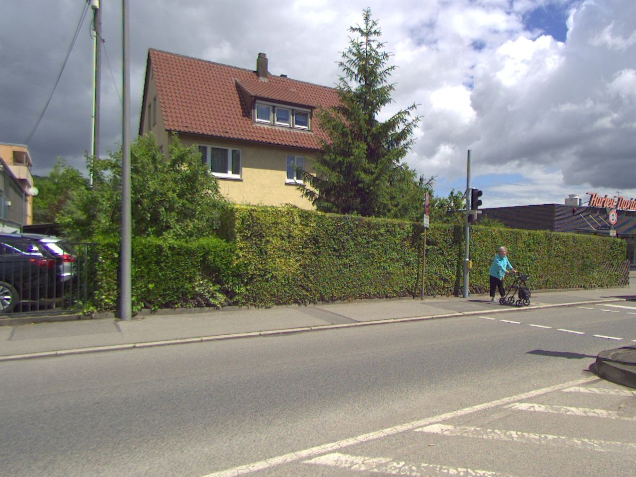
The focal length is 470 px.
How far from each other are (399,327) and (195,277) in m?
4.41

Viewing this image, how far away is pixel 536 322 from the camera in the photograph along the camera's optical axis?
9214mm

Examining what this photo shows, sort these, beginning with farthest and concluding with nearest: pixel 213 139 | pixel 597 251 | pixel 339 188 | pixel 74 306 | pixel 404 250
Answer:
pixel 213 139, pixel 597 251, pixel 339 188, pixel 404 250, pixel 74 306

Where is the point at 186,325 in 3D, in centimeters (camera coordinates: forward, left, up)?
(862, 230, -149)

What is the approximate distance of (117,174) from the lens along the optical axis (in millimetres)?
9409

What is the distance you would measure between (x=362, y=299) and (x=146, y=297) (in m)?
5.09

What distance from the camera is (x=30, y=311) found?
9112 mm

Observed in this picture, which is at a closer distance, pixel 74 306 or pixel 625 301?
pixel 74 306

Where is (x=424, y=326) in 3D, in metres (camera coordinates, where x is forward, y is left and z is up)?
(8.64, -2.00, -1.57)

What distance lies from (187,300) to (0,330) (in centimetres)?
312

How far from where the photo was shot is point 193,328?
27.6 ft

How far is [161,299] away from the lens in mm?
9847

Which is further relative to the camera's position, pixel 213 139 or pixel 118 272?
pixel 213 139

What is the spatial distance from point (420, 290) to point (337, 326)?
15.5 feet

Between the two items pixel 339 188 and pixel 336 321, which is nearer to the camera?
pixel 336 321

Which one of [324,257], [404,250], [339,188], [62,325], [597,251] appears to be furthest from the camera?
[597,251]

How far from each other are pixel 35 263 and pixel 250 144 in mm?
15548

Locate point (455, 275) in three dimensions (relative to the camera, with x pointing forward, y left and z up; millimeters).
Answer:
(13857, -4126, -1047)

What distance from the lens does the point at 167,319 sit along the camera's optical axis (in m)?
9.14

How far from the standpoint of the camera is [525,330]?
27.2 ft

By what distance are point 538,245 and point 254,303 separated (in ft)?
34.2

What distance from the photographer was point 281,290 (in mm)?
11098

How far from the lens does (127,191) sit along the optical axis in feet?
33.2
